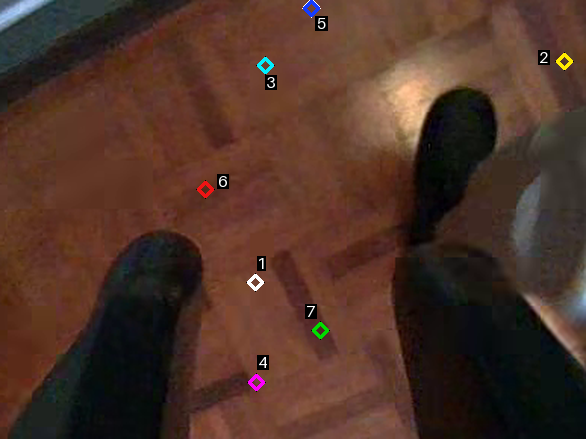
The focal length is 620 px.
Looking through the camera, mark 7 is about 64 centimeters away.
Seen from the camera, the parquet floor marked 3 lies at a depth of 61 centimeters.
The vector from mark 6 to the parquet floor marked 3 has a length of 14 centimeters.
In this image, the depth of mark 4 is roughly 65 centimeters.
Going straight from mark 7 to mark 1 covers 8 centimeters.
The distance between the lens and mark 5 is 60 centimeters.
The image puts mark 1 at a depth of 64 centimeters.
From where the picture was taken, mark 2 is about 61 centimeters away.
